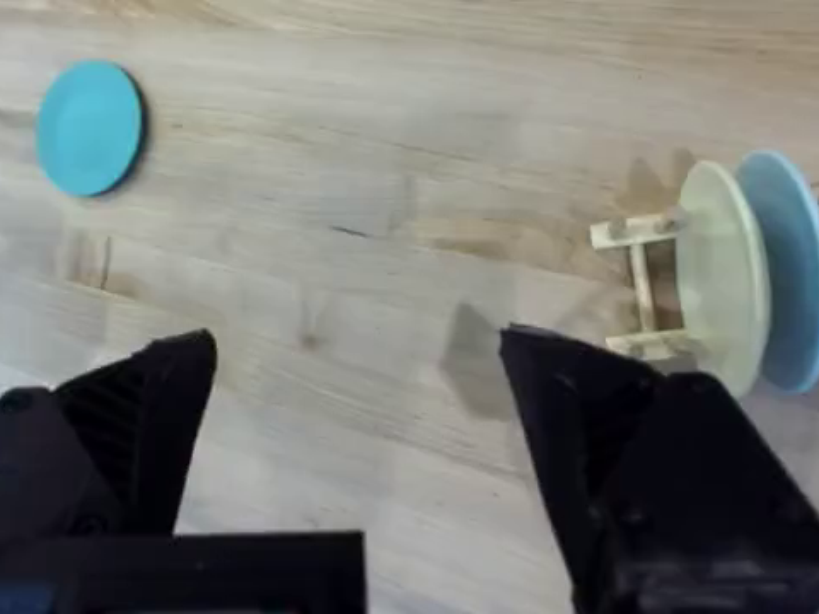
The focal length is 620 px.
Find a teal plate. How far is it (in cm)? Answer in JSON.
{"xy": [89, 127], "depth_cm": 53.1}
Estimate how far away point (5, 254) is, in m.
0.571
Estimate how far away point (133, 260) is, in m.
0.516
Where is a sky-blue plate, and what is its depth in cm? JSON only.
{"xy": [794, 265], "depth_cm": 26.1}
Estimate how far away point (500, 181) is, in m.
0.406
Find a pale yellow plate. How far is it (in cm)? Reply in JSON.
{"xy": [710, 272], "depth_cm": 30.9}
